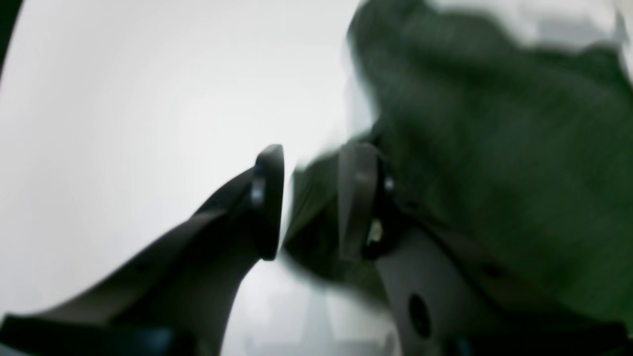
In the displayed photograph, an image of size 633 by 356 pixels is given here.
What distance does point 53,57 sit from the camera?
7.15 inches

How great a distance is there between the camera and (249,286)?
0.548ft

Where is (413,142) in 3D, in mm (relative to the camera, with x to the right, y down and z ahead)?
(56, -24, 165)

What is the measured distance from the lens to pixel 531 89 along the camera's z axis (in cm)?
17.5

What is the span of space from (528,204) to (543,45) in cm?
11.0

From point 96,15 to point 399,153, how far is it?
0.229m

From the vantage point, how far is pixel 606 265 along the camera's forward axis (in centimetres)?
15.5

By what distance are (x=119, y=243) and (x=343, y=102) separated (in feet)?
0.555

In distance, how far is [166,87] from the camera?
0.584 ft

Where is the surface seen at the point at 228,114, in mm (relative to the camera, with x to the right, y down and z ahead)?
(-61, -43, 175)

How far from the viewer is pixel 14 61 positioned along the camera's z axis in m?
0.182

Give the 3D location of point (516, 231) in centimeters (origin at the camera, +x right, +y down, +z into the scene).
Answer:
(11.6, 3.0, 16.0)

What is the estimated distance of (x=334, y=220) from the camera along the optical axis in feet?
0.520

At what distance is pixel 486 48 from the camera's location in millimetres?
177

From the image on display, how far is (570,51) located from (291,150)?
0.653 feet

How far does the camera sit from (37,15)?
0.185 meters

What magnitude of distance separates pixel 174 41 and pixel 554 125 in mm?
255

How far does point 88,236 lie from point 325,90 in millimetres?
178
